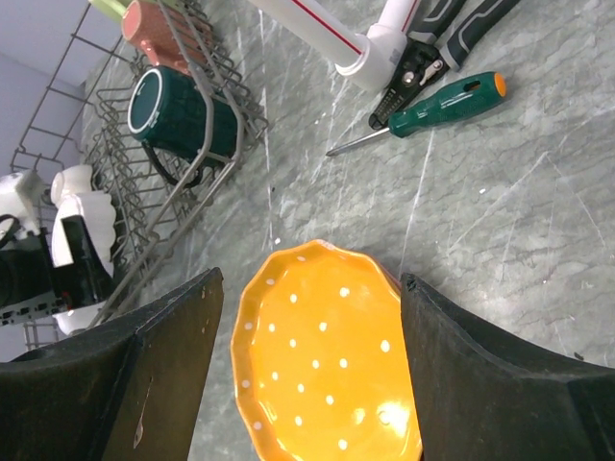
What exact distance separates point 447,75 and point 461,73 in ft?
0.038

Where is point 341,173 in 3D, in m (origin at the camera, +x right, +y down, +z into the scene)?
(0.031, -0.051, 0.374)

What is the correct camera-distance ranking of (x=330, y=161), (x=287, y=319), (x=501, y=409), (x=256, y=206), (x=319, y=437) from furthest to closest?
(x=256, y=206)
(x=330, y=161)
(x=287, y=319)
(x=319, y=437)
(x=501, y=409)

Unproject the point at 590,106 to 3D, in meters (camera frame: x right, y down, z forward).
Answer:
(0.176, -0.077, 0.249)

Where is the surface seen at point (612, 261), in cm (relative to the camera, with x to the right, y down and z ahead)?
(17.6, 1.8, 23.1)

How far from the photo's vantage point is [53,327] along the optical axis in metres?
0.750

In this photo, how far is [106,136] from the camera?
28.42 inches

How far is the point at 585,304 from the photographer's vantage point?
0.778 ft

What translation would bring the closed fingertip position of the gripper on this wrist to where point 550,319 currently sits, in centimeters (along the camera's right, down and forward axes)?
(14.8, 3.6, 9.9)

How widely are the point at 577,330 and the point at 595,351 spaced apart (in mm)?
14

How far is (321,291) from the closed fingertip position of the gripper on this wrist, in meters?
0.183

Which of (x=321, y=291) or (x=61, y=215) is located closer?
(x=321, y=291)

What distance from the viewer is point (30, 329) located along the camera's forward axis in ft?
2.394

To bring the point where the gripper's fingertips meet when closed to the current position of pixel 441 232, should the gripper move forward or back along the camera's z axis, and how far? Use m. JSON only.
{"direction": "forward", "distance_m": 0.153}

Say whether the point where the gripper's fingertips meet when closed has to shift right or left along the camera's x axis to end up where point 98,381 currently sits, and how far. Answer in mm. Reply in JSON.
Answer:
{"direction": "left", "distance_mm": 36}

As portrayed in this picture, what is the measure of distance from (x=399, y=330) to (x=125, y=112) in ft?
2.002

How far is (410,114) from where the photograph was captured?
1.015ft

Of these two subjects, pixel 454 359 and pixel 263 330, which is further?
pixel 263 330

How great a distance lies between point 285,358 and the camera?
0.351 m

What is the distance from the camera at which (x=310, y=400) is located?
1.082 feet

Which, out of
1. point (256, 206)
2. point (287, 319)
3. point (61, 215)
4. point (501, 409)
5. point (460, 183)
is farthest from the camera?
point (61, 215)

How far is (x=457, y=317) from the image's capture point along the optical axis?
0.099 meters

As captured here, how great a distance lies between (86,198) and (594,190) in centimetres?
62.4

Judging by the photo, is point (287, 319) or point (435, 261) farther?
point (287, 319)

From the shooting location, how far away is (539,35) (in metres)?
0.275

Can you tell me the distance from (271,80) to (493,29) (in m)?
0.239

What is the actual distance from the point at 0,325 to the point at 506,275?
1.699 feet
